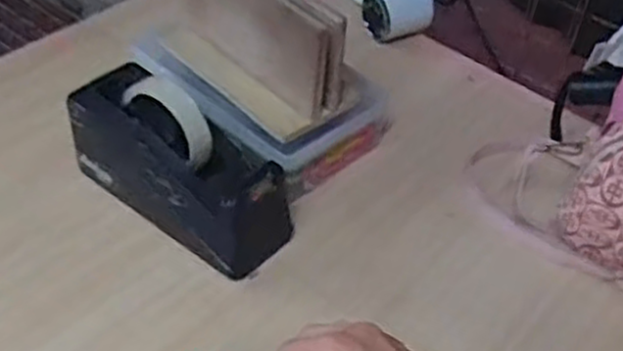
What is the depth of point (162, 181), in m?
0.640
